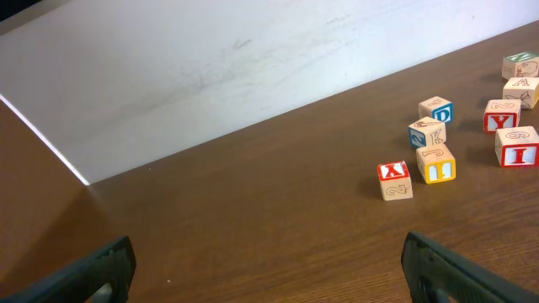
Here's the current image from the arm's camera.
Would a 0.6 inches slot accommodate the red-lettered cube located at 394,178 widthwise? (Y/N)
N

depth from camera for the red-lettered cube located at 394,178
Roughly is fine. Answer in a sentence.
Measured from the camera, the red-lettered cube located at 394,178 is 12 inches away.

